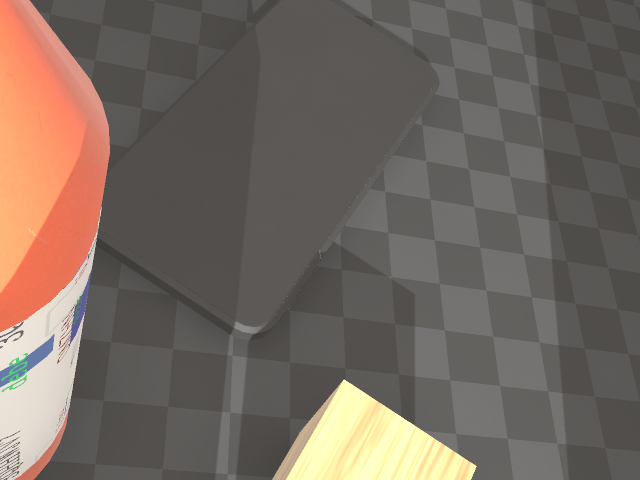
What depth does the camera see the point at x=370, y=150 at?
about 31.7cm
If I'm looking through this camera, how far away is the point at x=361, y=195?
about 30.5cm
Let me know the depth of the point at x=84, y=78.
about 14.1cm
How far away from the viewer does the point at x=51, y=101 sit?
about 12.3cm
Give me the direct distance from the point at x=84, y=78 to the point at x=283, y=449.
about 14.7cm
